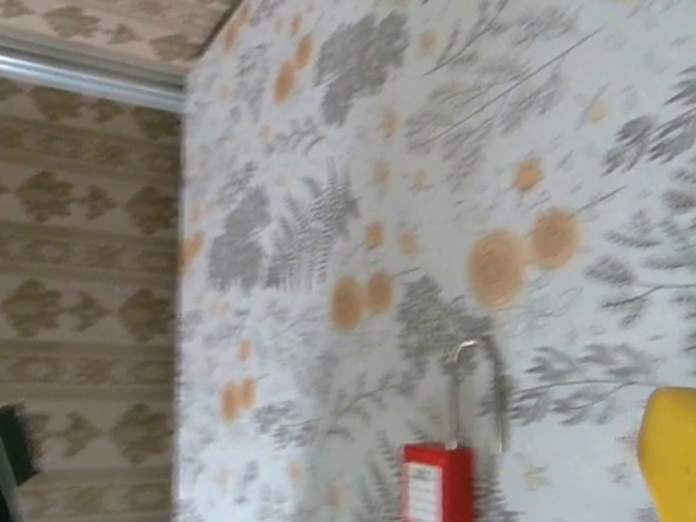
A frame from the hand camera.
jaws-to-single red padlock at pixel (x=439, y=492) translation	0.069 metres to the right / 0.220 metres down / 0.169 metres forward
